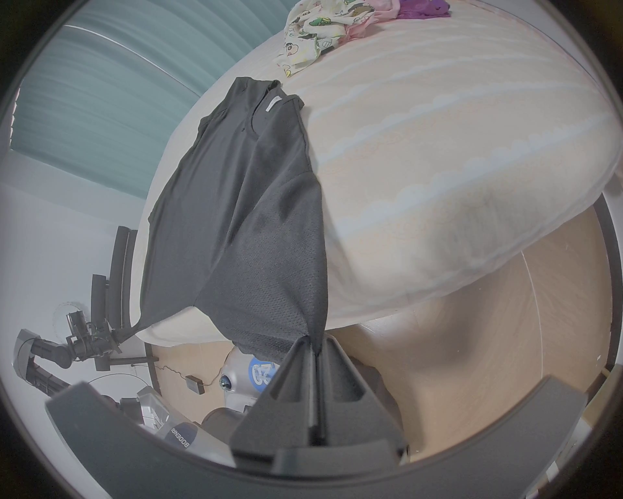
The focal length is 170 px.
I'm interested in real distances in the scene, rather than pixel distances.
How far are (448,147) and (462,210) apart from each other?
5.6cm

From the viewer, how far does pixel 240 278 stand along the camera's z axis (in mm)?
147

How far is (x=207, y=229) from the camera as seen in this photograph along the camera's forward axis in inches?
8.57

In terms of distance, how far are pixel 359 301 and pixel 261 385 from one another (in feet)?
1.23

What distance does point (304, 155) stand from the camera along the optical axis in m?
0.15

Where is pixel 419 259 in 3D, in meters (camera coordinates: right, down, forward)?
(0.077, 0.007, 0.107)

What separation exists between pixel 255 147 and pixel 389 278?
0.19 metres

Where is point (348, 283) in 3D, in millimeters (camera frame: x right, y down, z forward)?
(28, 26, 126)

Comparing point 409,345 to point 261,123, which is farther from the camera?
point 409,345

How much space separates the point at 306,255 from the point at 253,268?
56 millimetres

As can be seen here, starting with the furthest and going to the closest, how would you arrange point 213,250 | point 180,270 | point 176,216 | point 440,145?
point 176,216 > point 180,270 > point 213,250 > point 440,145

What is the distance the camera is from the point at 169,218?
30.7 cm

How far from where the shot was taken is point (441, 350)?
0.36 m

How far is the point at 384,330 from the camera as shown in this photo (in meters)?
0.46

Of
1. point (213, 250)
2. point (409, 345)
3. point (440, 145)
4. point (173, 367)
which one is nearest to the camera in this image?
point (440, 145)

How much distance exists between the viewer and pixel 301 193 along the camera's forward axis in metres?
0.14

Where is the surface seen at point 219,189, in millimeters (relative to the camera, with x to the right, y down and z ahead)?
(-136, -89, 223)

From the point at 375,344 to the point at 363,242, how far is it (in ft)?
1.56

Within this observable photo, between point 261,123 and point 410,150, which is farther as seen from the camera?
point 261,123

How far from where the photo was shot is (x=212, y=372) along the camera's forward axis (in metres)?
0.79

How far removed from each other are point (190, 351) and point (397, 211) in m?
1.45

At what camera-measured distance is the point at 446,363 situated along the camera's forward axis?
1.132ft
